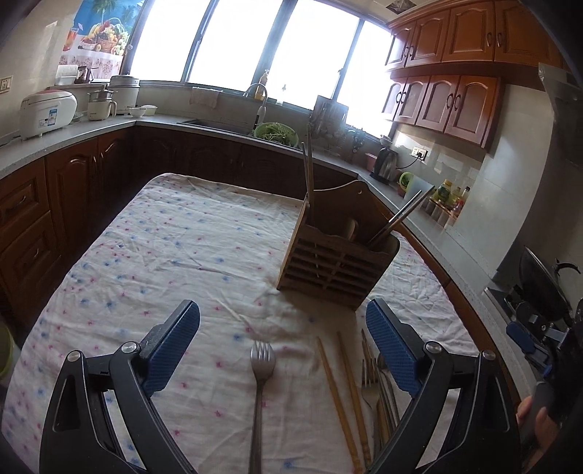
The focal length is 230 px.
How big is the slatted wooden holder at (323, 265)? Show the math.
Physical size ≈ 19.0 cm
Edge pixels: (325, 299), (365, 183)
Size in pixels = √((365 − 325)² + (299 − 183)²) = 123 px
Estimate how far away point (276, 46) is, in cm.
138.3
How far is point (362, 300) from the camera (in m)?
0.339
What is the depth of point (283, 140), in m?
1.386
